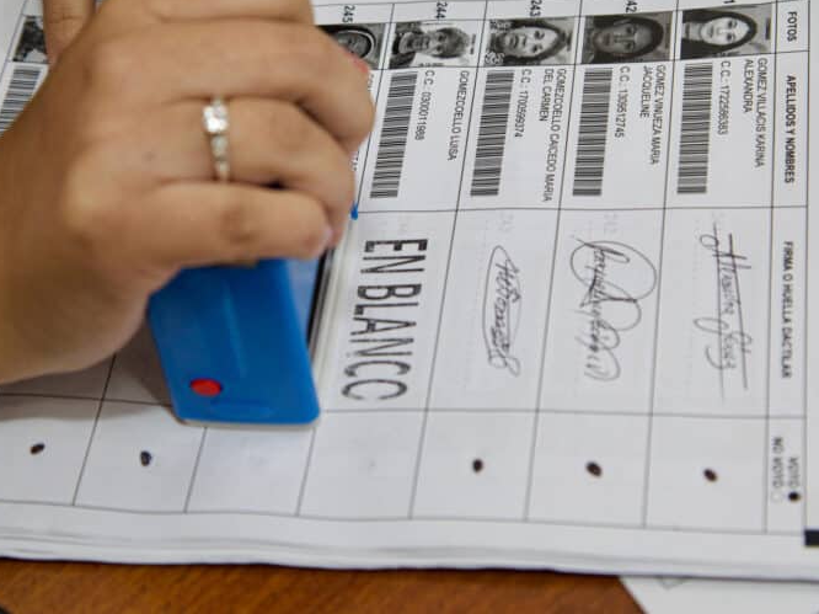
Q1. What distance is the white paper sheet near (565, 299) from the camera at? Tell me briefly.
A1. The camera is 467 millimeters from the white paper sheet near (565, 299).

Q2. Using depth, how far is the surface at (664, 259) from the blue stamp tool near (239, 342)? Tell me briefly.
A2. approx 110 millimeters

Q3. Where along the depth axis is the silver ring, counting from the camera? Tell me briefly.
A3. About 421 millimeters.

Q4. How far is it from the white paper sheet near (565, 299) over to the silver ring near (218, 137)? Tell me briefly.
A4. It's about 102 millimeters.

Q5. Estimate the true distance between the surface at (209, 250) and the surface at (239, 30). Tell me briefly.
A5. About 53 millimeters.

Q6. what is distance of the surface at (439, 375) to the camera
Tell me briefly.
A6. It's 461 millimeters away.

